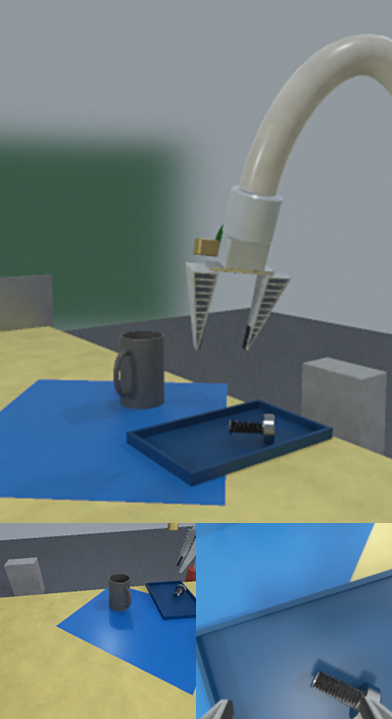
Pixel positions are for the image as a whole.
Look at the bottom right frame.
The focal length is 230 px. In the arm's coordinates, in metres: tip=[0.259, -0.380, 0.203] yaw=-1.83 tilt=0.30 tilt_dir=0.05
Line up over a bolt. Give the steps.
Bolt: at (345, 693)
Where the gripper would land: (306, 663)
Gap right in the image ≈ 0.037 m
Gap up in the image ≈ -0.023 m
Image right, in the arm's axes = (cos(yaw), sin(yaw)) = (cos(-1.83), sin(-1.83)) = (-0.256, -0.967)
Image up, in the arm's axes = (-sin(yaw), cos(yaw)) = (0.967, -0.256)
Move = gap right × image right + gap up × image up = 0.037 × (-0.256, -0.967) + (-0.023) × (0.967, -0.256) = (-0.032, -0.030) m
Target = tip + move = (0.259, -0.380) + (-0.032, -0.030) = (0.227, -0.410) m
Distance to move = √((-0.032)² + (-0.030)²) = 0.044 m
Lined up already (within 0.02 m)? 0.044 ≥ 0.02, so no
